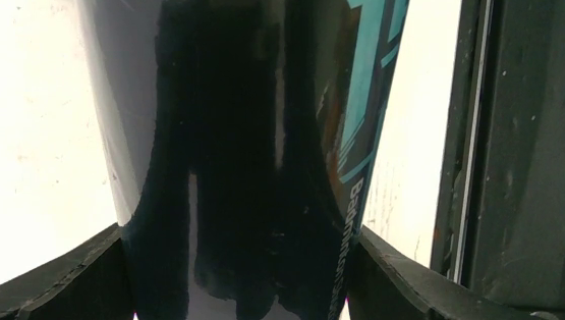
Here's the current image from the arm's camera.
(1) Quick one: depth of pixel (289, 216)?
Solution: 94 millimeters
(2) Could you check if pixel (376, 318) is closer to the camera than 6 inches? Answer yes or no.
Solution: Yes
